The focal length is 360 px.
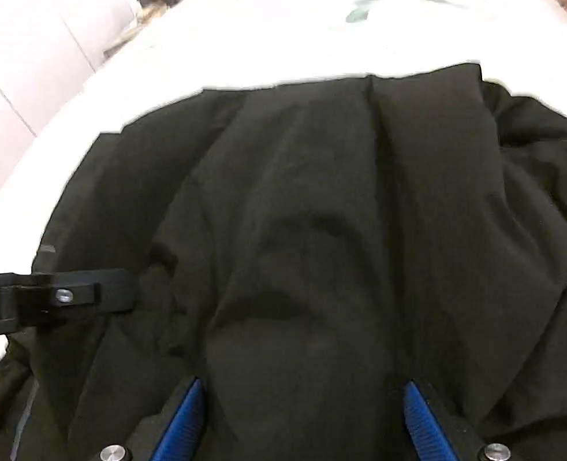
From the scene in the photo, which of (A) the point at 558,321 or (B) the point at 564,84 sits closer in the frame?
(A) the point at 558,321

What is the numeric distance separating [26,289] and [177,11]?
1058 mm

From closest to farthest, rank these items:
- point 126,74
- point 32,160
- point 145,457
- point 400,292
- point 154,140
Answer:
point 145,457, point 400,292, point 154,140, point 32,160, point 126,74

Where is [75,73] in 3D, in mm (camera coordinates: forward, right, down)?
(1307, -941, -756)

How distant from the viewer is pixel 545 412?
4.08 inches

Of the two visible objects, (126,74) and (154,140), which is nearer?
(154,140)

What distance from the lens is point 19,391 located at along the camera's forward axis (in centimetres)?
19.7

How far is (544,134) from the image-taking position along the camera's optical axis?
0.188 metres

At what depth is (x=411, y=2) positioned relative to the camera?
0.510 m

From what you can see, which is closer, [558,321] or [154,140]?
[558,321]

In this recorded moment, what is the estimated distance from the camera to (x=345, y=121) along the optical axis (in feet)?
0.608

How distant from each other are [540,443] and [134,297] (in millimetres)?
210

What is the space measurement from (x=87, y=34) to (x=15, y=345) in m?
1.686

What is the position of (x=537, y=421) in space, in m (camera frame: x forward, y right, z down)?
(0.104, 0.107, 0.075)

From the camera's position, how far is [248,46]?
489 millimetres

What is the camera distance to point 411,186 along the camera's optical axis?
0.522ft

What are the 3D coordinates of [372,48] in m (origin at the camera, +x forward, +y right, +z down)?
(0.390, 0.103, -0.229)

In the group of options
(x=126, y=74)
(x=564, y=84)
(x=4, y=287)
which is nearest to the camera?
(x=4, y=287)

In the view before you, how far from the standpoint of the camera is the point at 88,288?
0.486ft

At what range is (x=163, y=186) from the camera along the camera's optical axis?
20.5 centimetres

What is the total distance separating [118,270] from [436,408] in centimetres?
15.3

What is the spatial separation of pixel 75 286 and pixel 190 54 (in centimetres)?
52.3
